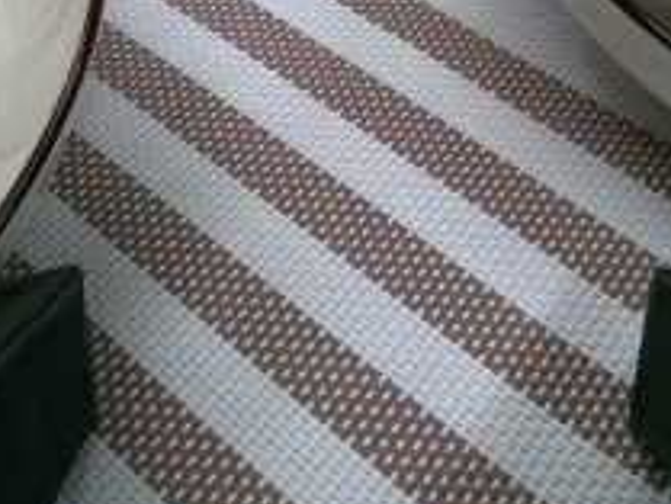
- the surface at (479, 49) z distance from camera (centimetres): 13.7
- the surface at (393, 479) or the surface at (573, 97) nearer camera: surface at (393, 479)
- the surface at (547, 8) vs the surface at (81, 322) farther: surface at (547, 8)
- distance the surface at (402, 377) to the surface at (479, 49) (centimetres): 6.9
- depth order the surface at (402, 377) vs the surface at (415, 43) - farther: surface at (415, 43)
